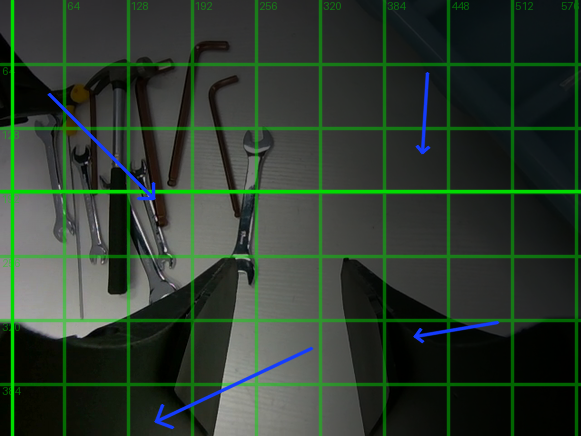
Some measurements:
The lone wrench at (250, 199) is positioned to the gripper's left.
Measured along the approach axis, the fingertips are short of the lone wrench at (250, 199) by 6.2 inches.
